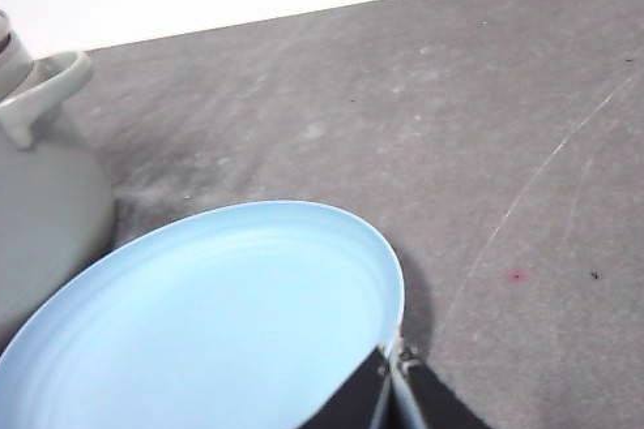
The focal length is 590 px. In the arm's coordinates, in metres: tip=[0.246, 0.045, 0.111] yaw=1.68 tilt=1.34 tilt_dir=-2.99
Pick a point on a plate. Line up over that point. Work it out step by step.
Plate: pixel (204, 339)
Where the gripper would land: below the picture
Error right in the picture ≈ -0.112 m
Error up in the picture ≈ 0.123 m
Picture right, in the arm's axes = (cos(yaw), sin(yaw)) = (cos(1.68), sin(1.68)) = (-0.109, 0.994)
Picture up, in the arm's axes = (-sin(yaw), cos(yaw)) = (-0.994, -0.109)
Move = error right * picture right + error up * picture up = -0.112 * (-0.109, 0.994) + 0.123 * (-0.994, -0.109) = (-0.110, -0.125) m
Goal = tip + move = (0.246, 0.045) + (-0.110, -0.125) = (0.136, -0.080) m
Length of the move = sqrt((-0.110)^2 + (-0.125)^2) = 0.167 m
Lined up already (within 0.02 m)? 0.167 >= 0.02, so no
